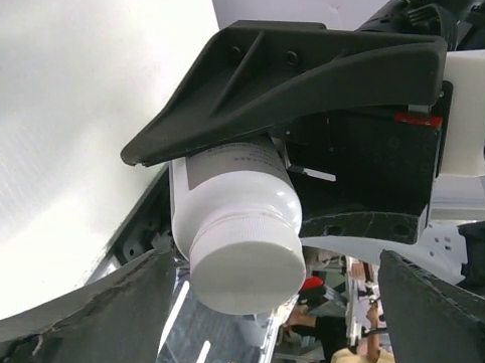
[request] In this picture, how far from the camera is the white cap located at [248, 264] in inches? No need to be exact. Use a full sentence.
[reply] Measured from the camera, the white cap located at [248, 264] is 5 inches away.
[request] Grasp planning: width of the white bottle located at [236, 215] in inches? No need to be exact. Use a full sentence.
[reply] The estimated width of the white bottle located at [236, 215] is 2 inches.
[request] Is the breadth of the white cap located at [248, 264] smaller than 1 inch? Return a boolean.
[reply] False
